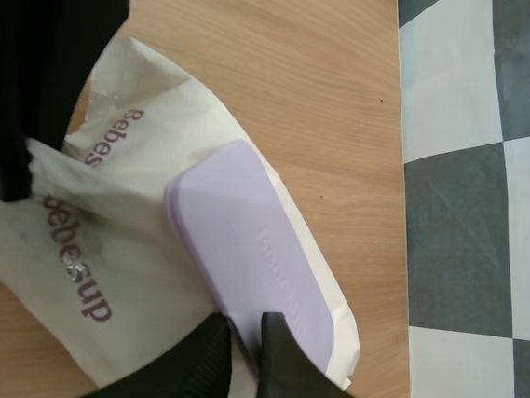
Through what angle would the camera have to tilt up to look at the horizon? 55°
